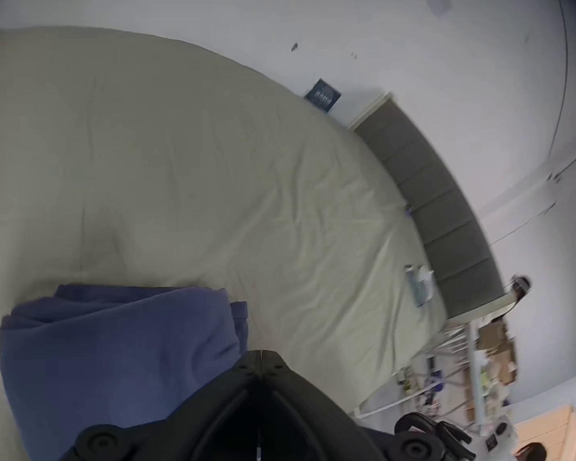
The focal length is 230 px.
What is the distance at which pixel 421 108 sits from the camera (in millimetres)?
1276

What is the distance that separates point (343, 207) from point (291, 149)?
0.187 metres

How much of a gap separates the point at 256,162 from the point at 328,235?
0.638 ft

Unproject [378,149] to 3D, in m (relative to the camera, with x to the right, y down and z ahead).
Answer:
(0.476, -0.432, 1.102)

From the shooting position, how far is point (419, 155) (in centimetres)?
94.0

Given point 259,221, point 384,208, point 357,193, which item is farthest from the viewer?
point 384,208

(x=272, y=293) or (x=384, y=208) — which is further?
(x=384, y=208)

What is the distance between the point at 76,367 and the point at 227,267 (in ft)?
0.630

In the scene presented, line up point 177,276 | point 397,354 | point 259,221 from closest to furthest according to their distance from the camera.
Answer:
point 177,276 → point 259,221 → point 397,354

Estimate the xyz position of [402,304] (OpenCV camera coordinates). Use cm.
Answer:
(31.8, 19.2, 55.0)

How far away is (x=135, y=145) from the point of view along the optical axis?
253 millimetres

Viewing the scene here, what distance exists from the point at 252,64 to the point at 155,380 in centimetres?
113.2

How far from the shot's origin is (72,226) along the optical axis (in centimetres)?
15.5

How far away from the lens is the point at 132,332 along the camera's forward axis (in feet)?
0.461

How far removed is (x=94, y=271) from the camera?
0.507 ft

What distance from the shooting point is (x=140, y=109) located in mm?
290

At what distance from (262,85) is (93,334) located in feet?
2.761

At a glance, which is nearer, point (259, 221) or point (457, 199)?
point (259, 221)

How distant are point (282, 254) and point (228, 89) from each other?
1.559 ft

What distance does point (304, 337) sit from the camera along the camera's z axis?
28.0 centimetres

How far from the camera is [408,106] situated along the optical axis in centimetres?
124.7

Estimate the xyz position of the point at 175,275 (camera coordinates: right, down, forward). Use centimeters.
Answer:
(-11.5, 4.4, 21.0)

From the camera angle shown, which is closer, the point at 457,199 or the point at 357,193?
the point at 357,193
